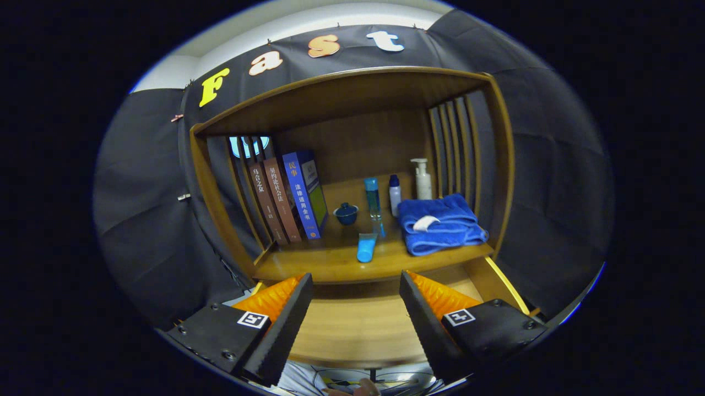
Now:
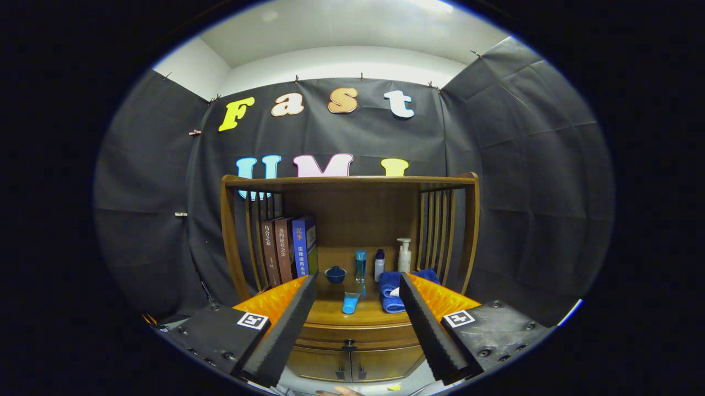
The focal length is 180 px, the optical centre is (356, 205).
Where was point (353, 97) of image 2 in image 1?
[334, 41]
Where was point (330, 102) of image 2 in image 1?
[310, 49]
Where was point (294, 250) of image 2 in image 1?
[291, 190]
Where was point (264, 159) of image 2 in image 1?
hidden
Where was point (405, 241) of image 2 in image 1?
[421, 161]
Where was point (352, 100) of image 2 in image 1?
[333, 44]
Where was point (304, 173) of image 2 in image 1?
hidden
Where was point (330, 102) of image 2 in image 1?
[310, 50]
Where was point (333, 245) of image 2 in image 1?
[338, 179]
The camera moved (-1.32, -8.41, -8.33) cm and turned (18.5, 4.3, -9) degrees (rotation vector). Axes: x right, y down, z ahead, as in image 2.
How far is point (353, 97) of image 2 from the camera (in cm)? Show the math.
Match in image 1: (334, 41)
Lens distortion: too large to triangulate
Depth ≈ 96.2 cm
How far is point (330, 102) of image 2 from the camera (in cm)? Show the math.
Match in image 1: (310, 50)
Lens distortion: too large to triangulate
Depth ≈ 95.7 cm
